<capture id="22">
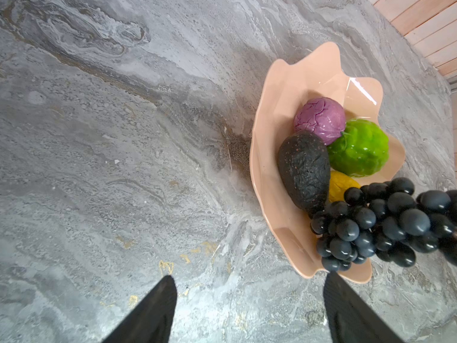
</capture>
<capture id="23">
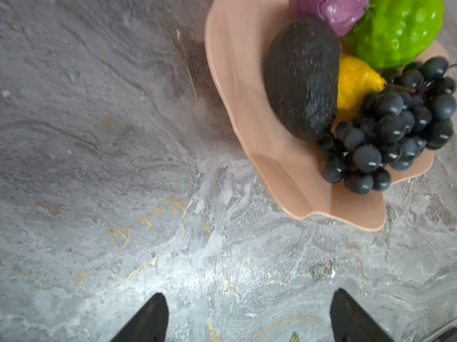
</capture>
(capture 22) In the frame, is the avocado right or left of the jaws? Right.
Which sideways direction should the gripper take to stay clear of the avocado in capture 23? Left.
